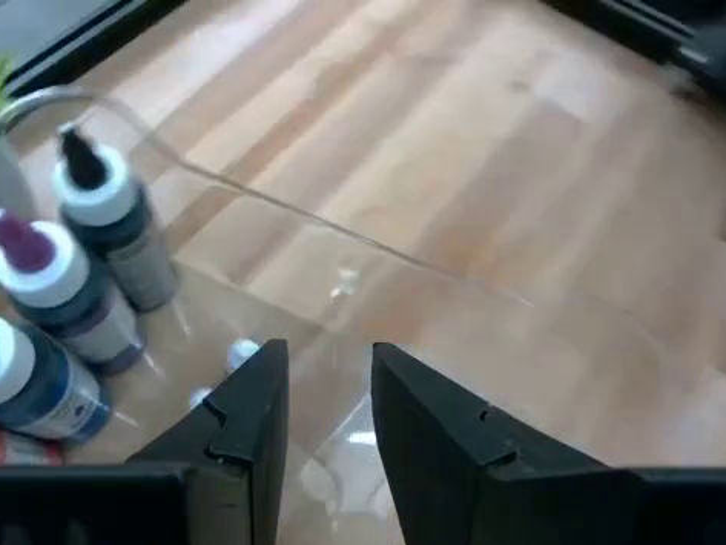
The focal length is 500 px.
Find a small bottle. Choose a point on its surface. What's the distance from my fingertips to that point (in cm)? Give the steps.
Where the fingertips would meet: at (338, 367), depth ≈ 11.0 cm
Small bottle: at (68, 300), depth ≈ 17.7 cm
Ahead = object depth - fingertip depth = 17.7 - 11.0 = 6.7 cm
Right of the fingertips ≈ -9.0 cm
Down from the fingertips ≈ -1.2 cm
Total distance = sqrt(ahead^2 + right^2 + down^2) = sqrt(6.7^2 + (-9.0)^2 + (-1.2)^2) = 11.3 cm
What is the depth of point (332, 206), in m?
0.301
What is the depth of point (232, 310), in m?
0.270
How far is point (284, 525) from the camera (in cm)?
22.7
